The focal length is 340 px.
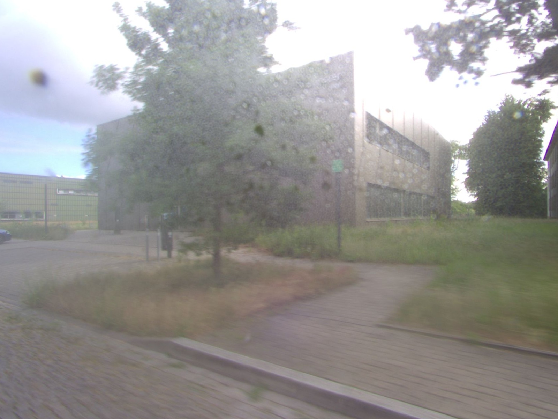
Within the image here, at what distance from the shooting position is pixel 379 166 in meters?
21.7

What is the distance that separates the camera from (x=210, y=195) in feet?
24.6

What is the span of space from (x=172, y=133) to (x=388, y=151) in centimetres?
1966

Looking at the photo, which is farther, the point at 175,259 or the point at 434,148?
the point at 434,148

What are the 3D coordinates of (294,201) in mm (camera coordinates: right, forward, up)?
(381, 8225, 178)

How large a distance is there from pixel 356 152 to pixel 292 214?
1238cm

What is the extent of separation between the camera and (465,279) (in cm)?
565

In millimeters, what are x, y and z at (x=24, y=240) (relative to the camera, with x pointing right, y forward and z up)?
(-15946, 22473, -1899)

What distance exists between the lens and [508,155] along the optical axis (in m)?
41.9

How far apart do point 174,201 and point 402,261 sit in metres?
6.72

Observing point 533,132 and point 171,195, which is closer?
point 171,195

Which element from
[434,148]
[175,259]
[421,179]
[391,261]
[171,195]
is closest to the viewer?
[171,195]

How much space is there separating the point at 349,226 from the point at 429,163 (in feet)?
67.0

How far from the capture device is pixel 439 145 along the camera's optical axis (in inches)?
1451

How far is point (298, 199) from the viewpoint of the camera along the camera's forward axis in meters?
8.31

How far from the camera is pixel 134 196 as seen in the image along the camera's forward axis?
6.24 meters

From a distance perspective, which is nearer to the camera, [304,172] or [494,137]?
[304,172]

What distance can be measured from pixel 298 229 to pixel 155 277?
7.89m

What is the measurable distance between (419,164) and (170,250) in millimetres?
24816

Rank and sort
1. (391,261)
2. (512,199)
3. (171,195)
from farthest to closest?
(512,199) → (391,261) → (171,195)

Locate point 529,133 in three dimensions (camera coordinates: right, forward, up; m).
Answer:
(30.24, 39.81, 8.79)

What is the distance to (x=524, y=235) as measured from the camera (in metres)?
16.3

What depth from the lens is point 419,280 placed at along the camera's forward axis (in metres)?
7.28
